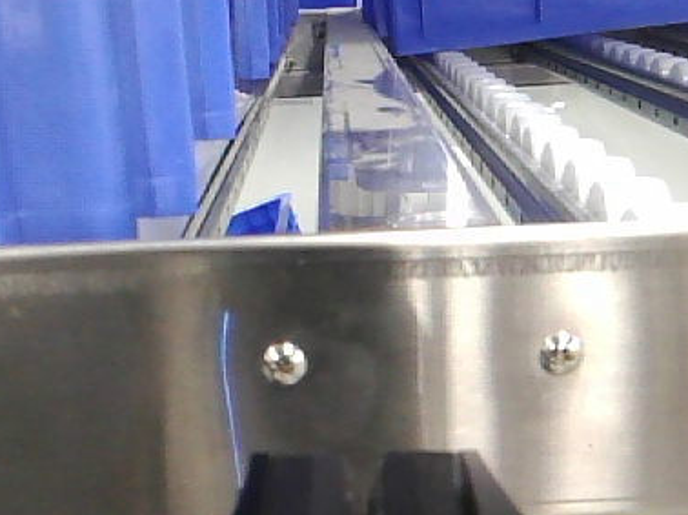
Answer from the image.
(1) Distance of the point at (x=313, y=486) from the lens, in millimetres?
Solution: 97 millimetres
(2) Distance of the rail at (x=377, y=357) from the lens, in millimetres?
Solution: 192 millimetres
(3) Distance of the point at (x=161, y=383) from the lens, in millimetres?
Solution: 190 millimetres
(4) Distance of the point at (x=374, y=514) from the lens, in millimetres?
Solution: 96 millimetres
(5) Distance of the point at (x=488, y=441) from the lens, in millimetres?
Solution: 196 millimetres
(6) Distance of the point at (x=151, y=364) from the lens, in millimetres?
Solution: 189 millimetres
